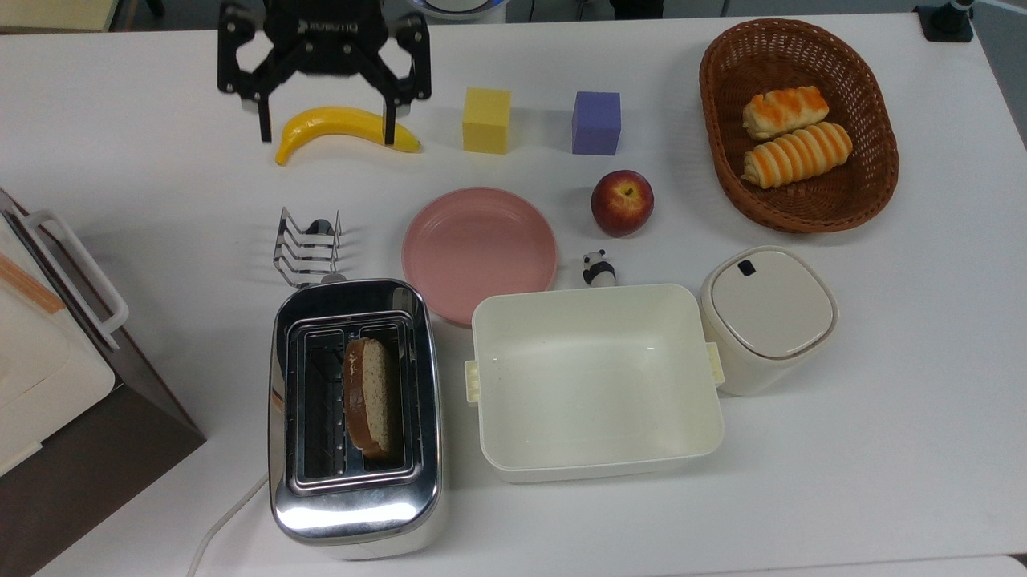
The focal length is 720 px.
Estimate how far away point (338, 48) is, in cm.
49.6
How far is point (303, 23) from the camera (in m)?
0.485
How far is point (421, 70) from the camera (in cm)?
52.9
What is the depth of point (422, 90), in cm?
54.1
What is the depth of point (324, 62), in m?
0.509
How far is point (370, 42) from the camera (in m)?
0.505
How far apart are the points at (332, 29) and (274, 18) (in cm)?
3.8
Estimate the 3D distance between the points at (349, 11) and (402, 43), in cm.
6.2
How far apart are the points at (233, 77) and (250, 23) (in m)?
0.040
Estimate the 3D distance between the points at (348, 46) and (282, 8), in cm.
5.0
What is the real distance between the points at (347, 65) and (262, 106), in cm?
7.1
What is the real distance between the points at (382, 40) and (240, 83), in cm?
10.7
